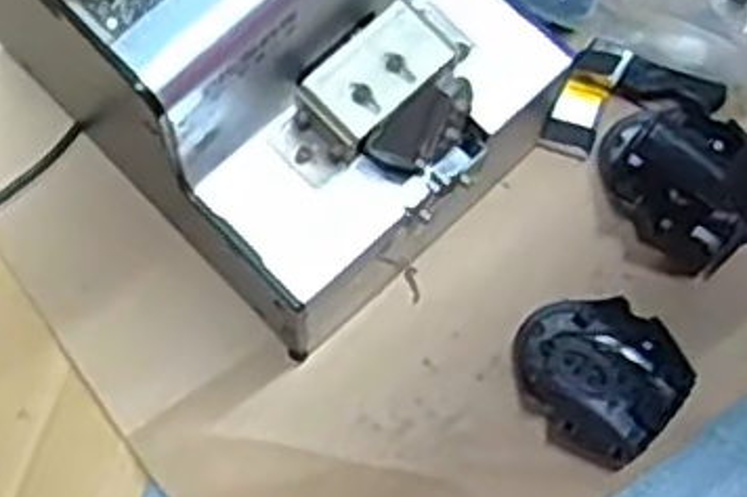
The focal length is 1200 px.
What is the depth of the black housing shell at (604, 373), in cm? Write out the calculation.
Opposite edges: (514, 381), (696, 381)
Real size ≈ 6.6 cm
Size in the image = 696 - 514 = 182 px
Depth = focal length × real size / size in the image = 1200 × 6.6 / 182 = 43.5 cm
